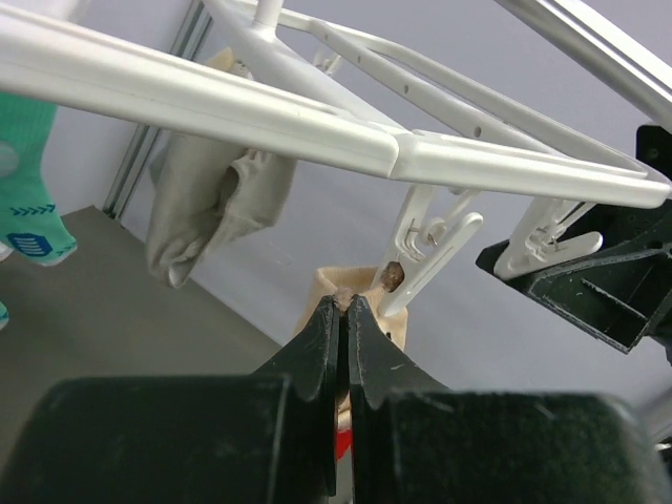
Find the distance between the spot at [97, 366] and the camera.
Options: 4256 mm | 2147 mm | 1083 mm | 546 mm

546 mm

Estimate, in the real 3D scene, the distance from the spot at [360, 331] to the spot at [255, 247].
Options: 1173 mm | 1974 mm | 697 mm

697 mm

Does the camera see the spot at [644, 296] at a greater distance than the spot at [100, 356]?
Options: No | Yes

No

